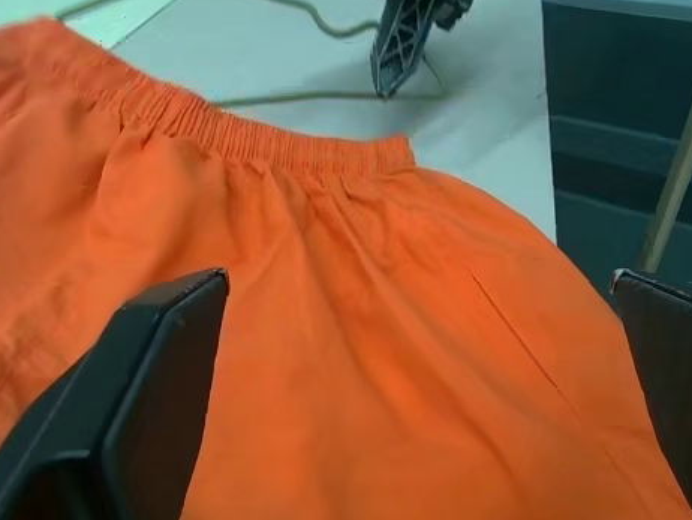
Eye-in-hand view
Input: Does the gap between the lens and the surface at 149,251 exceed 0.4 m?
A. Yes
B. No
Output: B
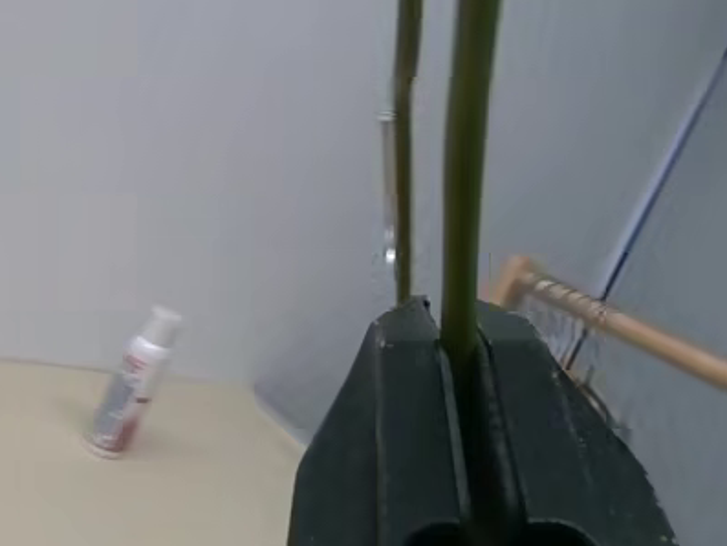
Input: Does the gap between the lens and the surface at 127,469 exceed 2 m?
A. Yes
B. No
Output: B
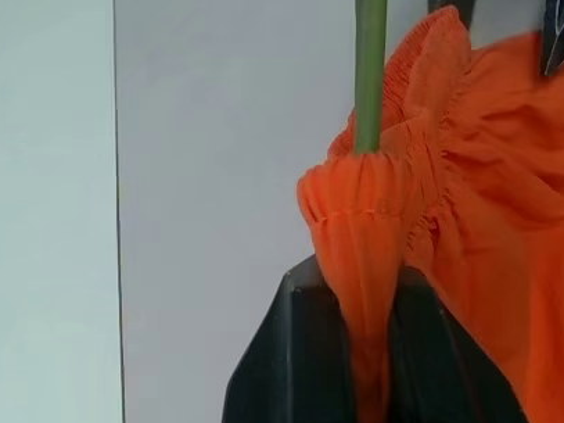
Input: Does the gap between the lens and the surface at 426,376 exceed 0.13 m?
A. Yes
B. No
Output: B
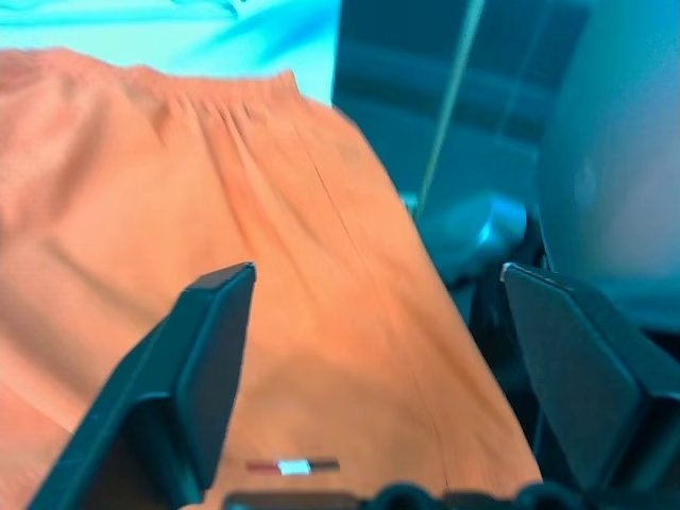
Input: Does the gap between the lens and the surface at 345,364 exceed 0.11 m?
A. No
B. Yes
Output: B
